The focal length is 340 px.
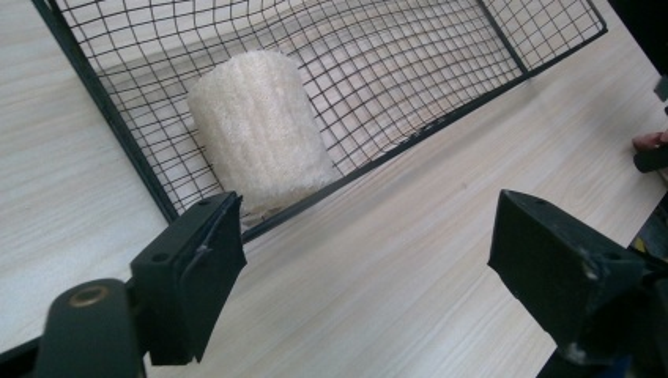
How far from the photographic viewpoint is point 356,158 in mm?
259

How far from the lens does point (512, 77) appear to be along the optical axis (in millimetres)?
350

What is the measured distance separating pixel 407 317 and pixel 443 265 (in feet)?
0.165

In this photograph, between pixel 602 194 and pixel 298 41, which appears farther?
pixel 602 194

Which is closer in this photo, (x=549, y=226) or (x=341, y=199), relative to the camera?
(x=549, y=226)

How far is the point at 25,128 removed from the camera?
0.617ft

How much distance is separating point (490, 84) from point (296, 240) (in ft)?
0.823

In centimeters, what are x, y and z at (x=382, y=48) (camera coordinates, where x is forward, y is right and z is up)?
(29.9, 4.2, 12.4)

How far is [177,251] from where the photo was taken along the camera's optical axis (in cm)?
6.6

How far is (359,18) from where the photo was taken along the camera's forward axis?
29.9 centimetres

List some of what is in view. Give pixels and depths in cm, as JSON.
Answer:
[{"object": "roll", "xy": [260, 137], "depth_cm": 17.3}]

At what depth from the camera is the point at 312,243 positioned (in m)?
0.230

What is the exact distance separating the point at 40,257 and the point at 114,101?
96mm

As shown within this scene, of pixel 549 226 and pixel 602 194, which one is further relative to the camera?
pixel 602 194

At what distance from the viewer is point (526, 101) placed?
348 millimetres

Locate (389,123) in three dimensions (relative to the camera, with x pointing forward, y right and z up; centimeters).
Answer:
(27.6, 4.5, 5.3)

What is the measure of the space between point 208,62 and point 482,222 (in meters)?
0.247

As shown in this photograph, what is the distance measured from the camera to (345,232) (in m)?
0.240
